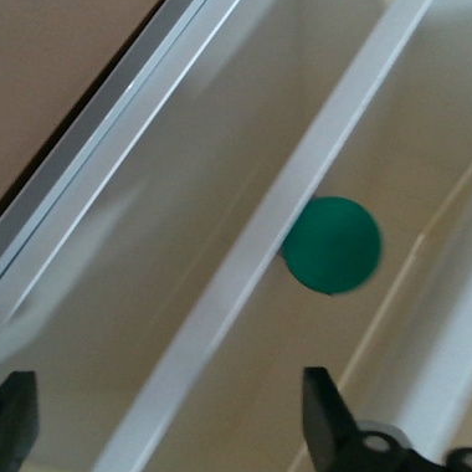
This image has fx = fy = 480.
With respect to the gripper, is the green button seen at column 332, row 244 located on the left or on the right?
Right.
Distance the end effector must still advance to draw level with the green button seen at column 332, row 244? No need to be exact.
2 inches.
